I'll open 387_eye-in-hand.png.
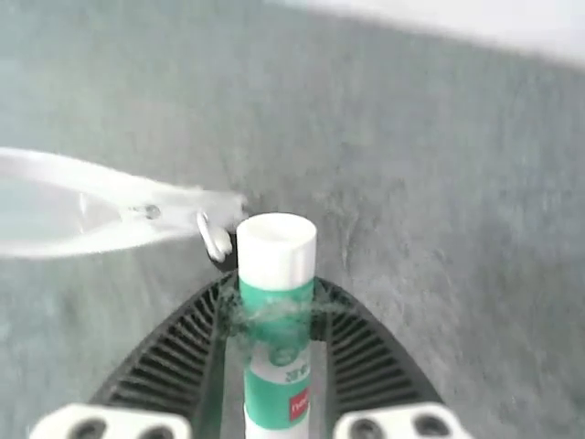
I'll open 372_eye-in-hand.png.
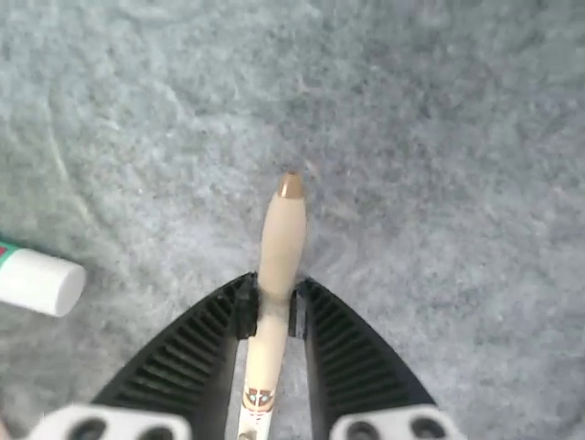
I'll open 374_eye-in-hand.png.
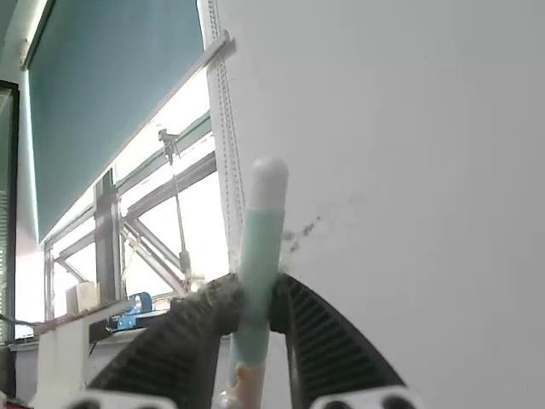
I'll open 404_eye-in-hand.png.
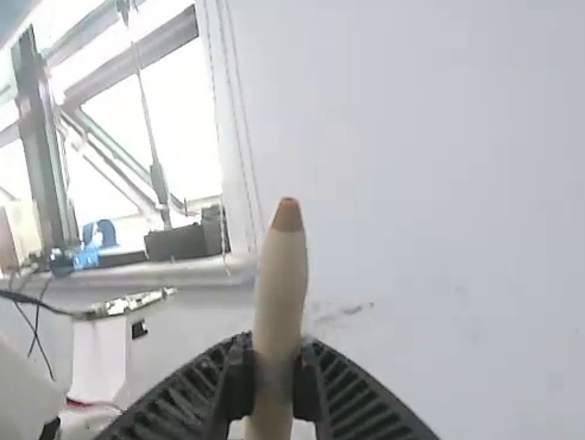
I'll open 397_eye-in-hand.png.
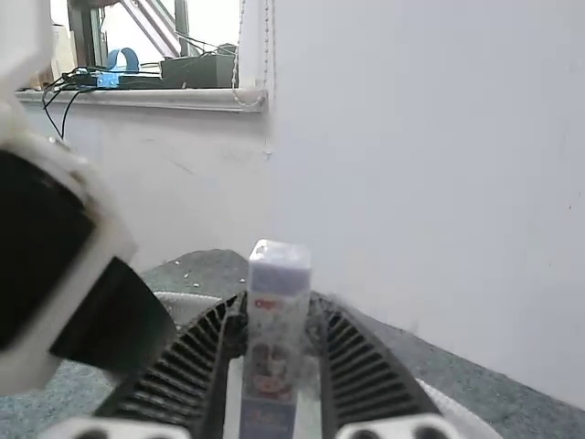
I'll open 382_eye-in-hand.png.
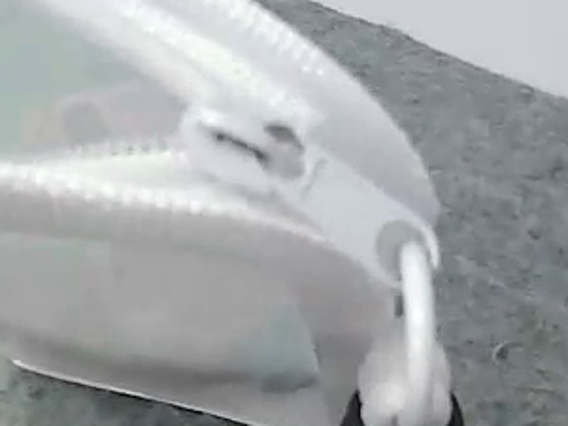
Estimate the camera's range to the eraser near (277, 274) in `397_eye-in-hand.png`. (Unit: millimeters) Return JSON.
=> {"result_mm": 116}
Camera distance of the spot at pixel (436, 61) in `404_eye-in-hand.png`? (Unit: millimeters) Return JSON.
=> {"result_mm": 529}
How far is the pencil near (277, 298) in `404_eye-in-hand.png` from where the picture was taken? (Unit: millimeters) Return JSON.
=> {"result_mm": 121}
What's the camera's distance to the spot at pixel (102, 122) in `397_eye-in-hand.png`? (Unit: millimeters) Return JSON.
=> {"result_mm": 918}
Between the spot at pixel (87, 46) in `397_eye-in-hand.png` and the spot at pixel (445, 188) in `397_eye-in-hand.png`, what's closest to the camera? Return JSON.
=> {"result": "spot at pixel (445, 188) in `397_eye-in-hand.png`"}
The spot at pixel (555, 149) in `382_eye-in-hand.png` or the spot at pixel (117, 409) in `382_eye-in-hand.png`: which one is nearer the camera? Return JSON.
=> {"result": "spot at pixel (117, 409) in `382_eye-in-hand.png`"}
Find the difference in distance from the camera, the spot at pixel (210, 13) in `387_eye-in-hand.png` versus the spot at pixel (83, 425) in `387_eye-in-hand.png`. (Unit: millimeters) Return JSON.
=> {"result_mm": 430}
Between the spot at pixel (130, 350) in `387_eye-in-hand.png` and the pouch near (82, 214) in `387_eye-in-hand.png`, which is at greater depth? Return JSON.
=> {"result": "spot at pixel (130, 350) in `387_eye-in-hand.png`"}
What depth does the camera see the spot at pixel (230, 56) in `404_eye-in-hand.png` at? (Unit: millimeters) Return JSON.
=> {"result_mm": 724}
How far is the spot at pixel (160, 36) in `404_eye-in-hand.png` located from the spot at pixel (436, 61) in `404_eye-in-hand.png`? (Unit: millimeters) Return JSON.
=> {"result_mm": 655}
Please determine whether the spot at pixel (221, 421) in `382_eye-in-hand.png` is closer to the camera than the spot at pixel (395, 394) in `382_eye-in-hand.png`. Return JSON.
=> {"result": false}
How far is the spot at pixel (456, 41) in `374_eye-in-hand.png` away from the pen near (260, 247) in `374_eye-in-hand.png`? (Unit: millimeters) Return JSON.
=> {"result_mm": 462}
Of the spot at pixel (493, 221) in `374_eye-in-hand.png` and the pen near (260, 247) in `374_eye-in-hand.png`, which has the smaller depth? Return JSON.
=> {"result": "pen near (260, 247) in `374_eye-in-hand.png`"}
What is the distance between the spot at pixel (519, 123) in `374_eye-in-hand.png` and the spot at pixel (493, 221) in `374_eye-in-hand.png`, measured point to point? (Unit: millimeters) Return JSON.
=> {"result_mm": 107}
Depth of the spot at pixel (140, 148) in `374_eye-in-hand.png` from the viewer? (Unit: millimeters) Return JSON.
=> {"result_mm": 1245}
